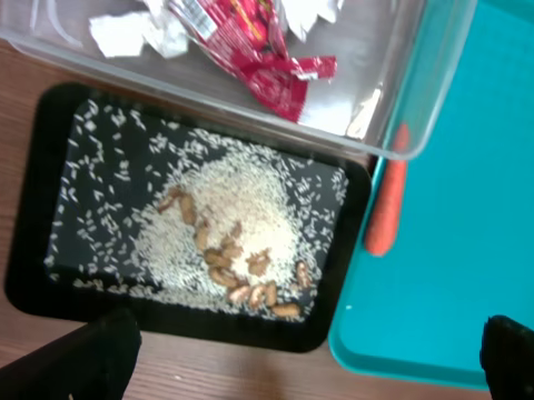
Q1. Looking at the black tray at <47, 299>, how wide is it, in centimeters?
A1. Just about 20.5 centimeters.

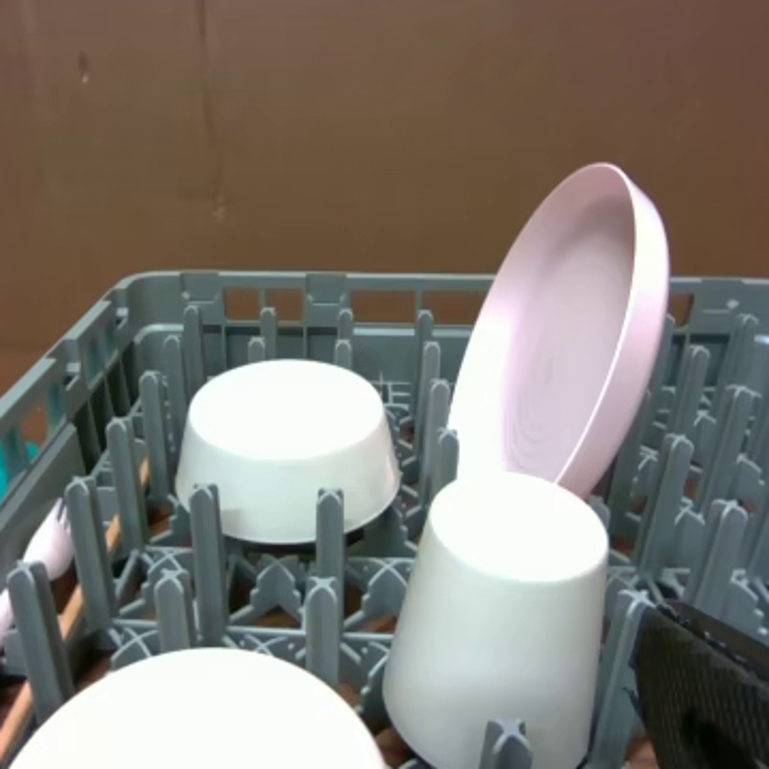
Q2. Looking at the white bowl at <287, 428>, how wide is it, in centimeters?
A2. Just about 10.2 centimeters.

